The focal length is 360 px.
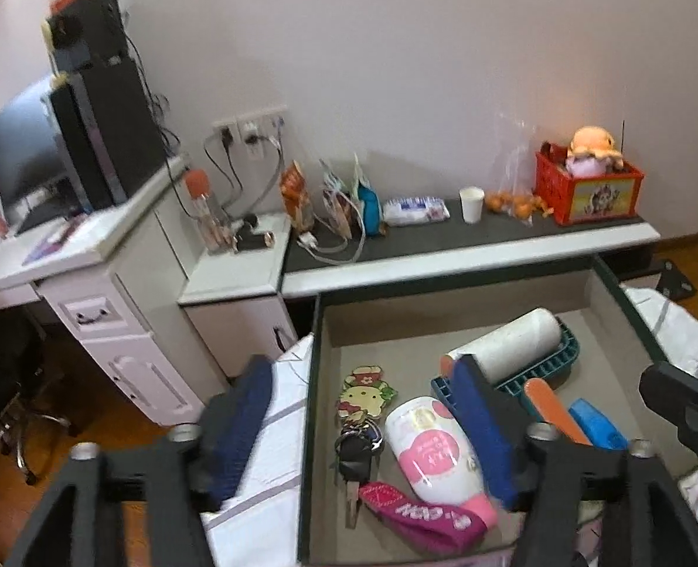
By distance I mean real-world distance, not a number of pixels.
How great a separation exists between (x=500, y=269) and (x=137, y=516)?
3.973 ft

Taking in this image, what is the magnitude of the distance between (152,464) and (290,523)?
0.664 feet

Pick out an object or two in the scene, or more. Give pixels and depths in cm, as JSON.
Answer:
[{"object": "white-and-pink bottle", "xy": [436, 459], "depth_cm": 20.2}, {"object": "magenta strap", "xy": [421, 515], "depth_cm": 18.1}, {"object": "cartoon charm", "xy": [365, 398], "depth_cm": 28.6}, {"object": "grey tray", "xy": [310, 444], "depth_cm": 21.7}]

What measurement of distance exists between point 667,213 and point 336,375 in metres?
1.63

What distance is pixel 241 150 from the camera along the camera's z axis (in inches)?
39.96

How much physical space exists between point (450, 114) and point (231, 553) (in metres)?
1.08

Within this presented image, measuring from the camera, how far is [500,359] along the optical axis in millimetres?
253

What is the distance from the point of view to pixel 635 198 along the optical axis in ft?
2.83

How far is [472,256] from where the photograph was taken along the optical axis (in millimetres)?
895

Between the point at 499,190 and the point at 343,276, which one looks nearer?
the point at 343,276

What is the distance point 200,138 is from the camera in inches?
39.48

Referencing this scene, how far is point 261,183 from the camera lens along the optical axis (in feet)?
3.56

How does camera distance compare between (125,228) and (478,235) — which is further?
(478,235)

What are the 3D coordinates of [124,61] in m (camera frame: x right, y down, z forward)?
(-0.625, -0.599, 0.708)

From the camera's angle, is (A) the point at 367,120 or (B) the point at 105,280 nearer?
(B) the point at 105,280

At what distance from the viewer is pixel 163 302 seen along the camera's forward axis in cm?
84.8

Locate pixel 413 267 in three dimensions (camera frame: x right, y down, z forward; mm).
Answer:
(162, -39, 898)

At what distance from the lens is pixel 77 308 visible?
0.71 meters
